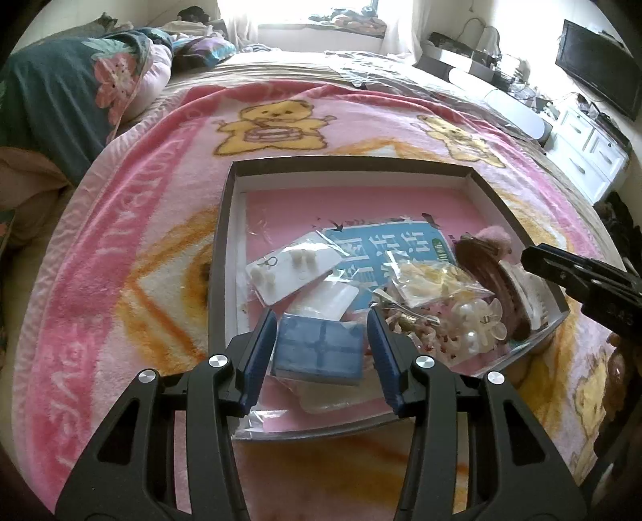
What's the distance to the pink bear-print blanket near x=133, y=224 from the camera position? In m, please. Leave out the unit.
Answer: 0.212
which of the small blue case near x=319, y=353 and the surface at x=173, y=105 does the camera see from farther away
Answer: surface at x=173, y=105
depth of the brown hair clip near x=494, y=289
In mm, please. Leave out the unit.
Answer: 168
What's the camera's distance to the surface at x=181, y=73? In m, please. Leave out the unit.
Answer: 0.690
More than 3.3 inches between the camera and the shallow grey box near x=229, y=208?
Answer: yes
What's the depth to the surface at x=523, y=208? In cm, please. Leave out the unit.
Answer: 30.2
